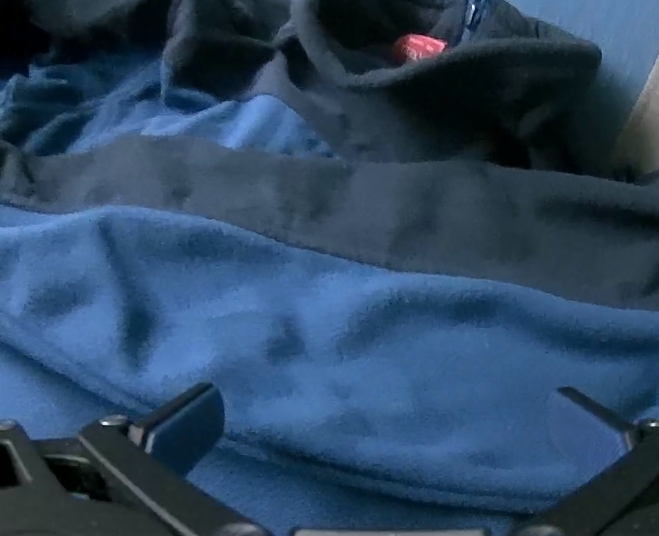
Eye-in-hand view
Report the depth value at point (x=287, y=105). Report lengths in millimetres.

The depth is 314 millimeters.

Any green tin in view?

No

How far off is point (x=373, y=42) from whoever took this picture, in millimetres?

That's 323 millimeters.

